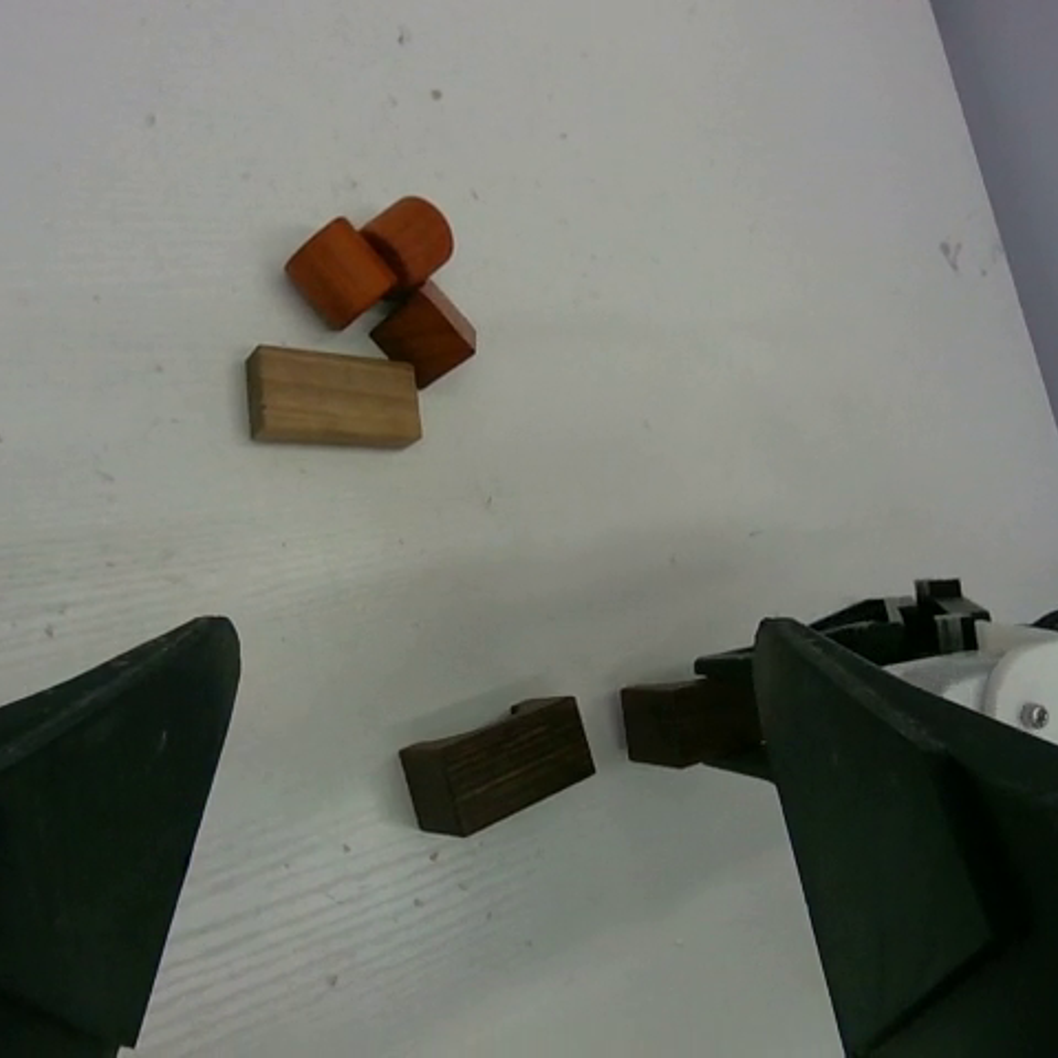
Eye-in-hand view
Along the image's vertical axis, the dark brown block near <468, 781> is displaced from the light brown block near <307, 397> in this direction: down.
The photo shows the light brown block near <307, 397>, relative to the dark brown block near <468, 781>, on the left.
